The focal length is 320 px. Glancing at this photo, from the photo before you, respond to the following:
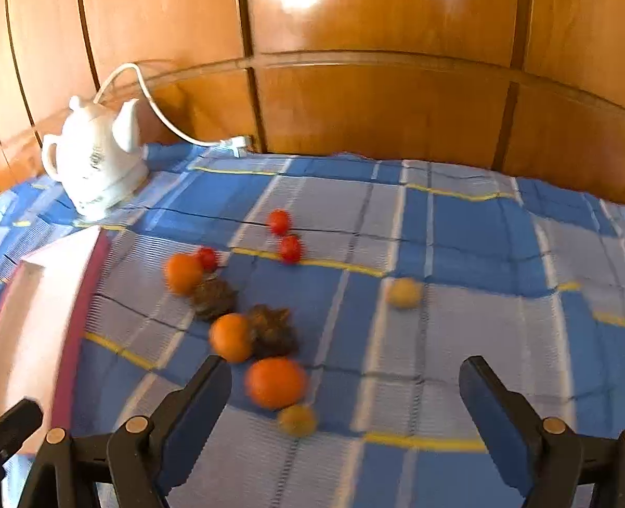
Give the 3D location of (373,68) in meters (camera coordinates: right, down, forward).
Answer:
(0.079, -0.264, 0.394)

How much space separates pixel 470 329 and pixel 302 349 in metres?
0.14

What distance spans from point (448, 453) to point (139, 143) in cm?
56.5

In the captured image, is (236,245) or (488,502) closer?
(488,502)

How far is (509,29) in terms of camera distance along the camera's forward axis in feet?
0.94

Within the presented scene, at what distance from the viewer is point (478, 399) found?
0.276 ft

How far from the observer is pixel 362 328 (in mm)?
262

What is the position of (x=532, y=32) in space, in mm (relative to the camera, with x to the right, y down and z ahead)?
(282, -307, 275)

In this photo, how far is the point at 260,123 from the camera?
0.51 meters

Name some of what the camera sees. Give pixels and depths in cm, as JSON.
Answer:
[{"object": "white electric kettle", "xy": [96, 160], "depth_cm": 38.9}]

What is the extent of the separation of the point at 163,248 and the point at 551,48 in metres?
0.58

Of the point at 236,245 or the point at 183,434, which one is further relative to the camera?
the point at 236,245

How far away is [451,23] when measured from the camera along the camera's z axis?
0.31 meters

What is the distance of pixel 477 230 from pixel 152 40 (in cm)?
60.2

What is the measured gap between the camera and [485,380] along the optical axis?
0.08 m

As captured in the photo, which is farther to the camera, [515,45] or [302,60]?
[302,60]

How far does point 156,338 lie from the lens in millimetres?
269

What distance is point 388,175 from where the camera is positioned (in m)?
0.42
